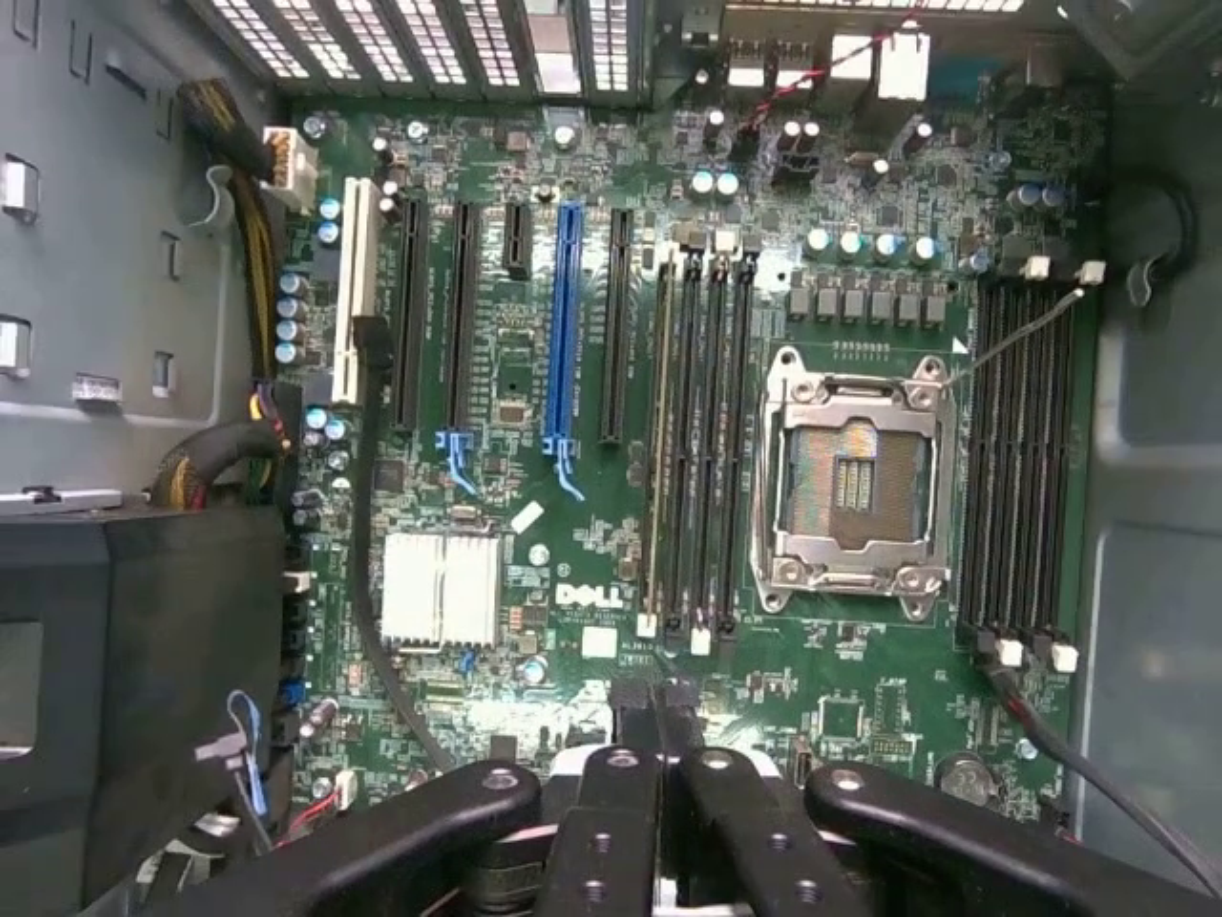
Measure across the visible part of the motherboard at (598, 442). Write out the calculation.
Real size ≈ 30.4 cm
Opposite edges: (306, 435), (1085, 455)
Apparent size = sqrt((1085 - 306)^2 + (455 - 435)^2) = 779 px
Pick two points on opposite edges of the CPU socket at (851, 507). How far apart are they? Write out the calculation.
Real size ≈ 8.4 cm
Opposite edges: (847, 593), (858, 376)
Apparent size = sqrt((858 - 847)^2 + (593 - 376)^2) = 217 px
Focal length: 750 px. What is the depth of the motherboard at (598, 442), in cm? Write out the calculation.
Distance from the camera = focal length * real size / apparent size = 750 * 30.4 / 779 = 29.3 cm
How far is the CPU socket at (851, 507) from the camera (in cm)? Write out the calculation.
Distance from the camera = focal length * real size / apparent size = 750 * 8.4 / 217 = 29.0 cm
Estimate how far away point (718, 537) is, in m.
0.295
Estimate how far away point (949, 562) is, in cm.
29.4
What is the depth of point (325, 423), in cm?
29.5
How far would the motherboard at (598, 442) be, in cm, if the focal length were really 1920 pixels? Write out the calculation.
Distance from the camera = focal length * real size / apparent size = 1920 * 30.4 / 779 = 74.9 cm
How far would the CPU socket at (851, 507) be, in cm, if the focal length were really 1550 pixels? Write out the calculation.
Distance from the camera = focal length * real size / apparent size = 1550 * 8.4 / 217 = 60.0 cm
